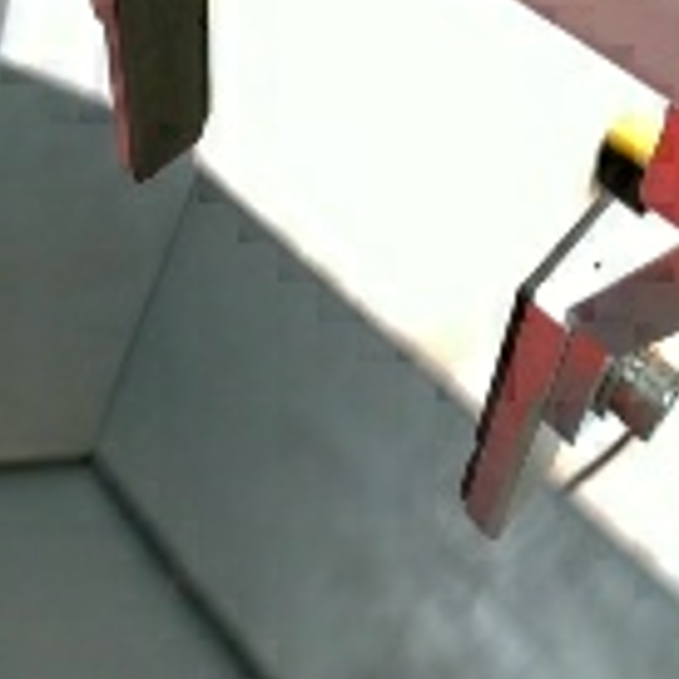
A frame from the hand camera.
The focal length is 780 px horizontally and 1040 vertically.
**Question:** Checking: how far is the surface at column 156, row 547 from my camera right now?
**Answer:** 50.5 cm.

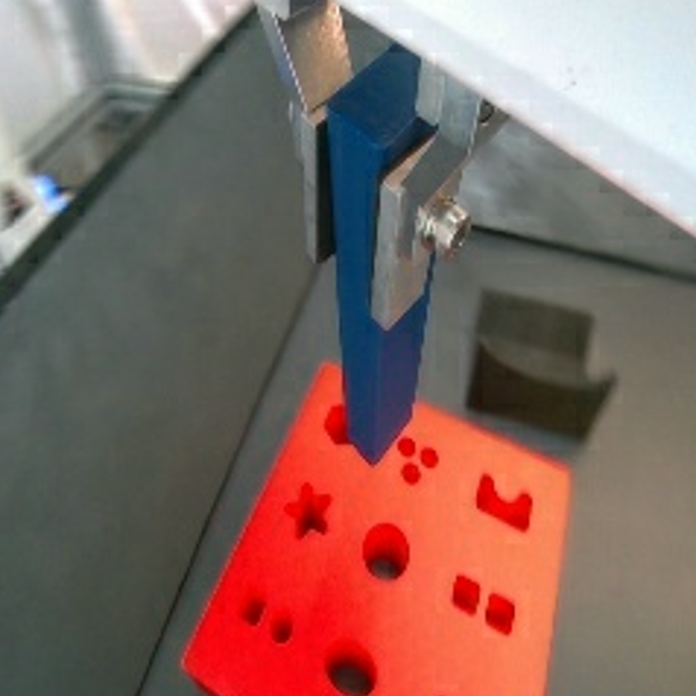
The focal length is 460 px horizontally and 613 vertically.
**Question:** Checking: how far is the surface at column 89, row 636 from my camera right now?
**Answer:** 32.6 cm.

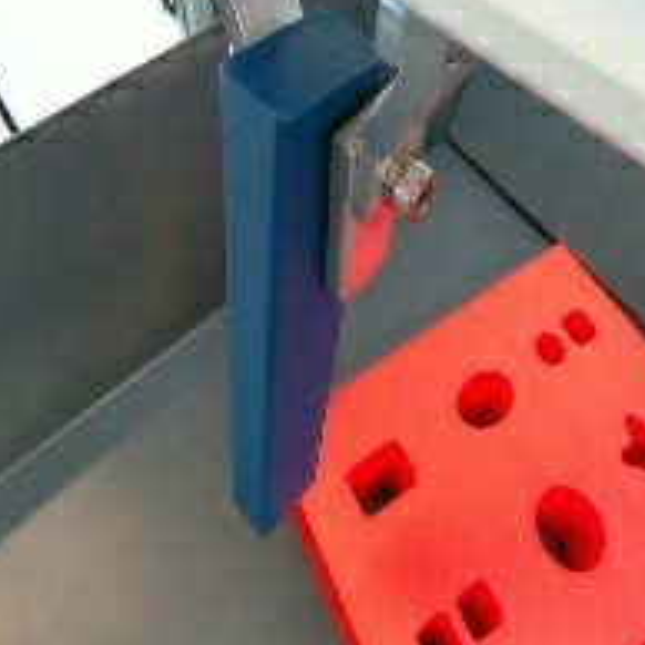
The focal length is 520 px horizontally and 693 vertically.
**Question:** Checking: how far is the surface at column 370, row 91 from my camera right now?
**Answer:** 11.6 cm.

